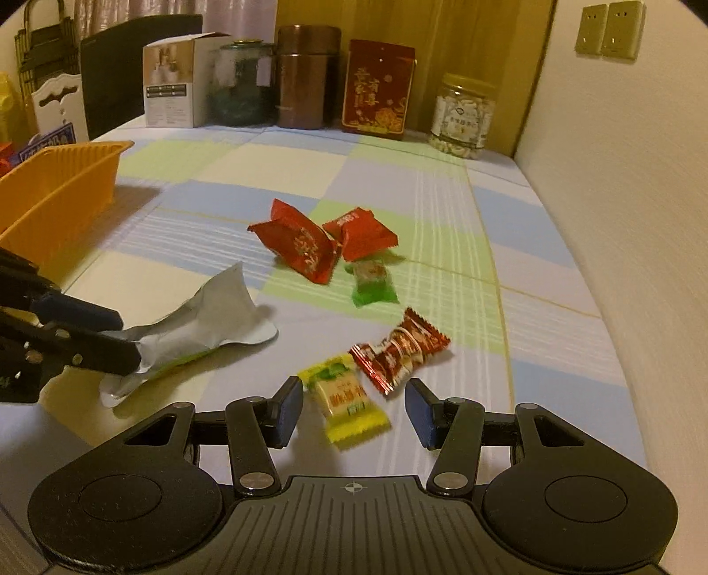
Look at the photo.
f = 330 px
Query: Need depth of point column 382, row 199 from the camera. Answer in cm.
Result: 34.8 centimetres
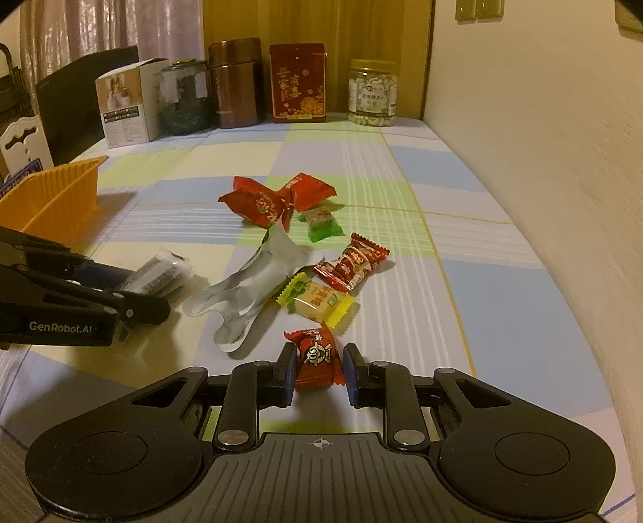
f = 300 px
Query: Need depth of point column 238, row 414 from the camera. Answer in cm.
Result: 6.6 centimetres
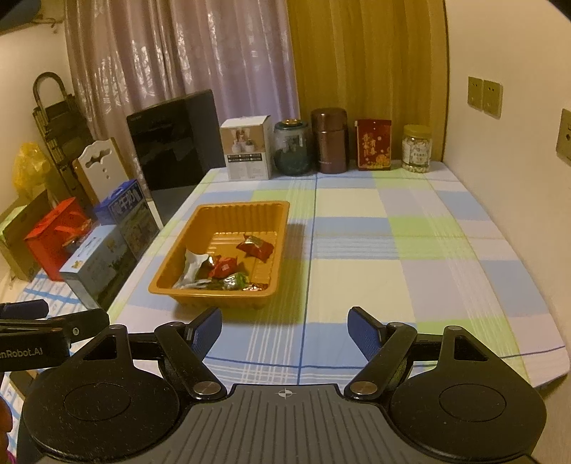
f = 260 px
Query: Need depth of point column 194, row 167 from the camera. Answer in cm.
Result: 102.6 centimetres
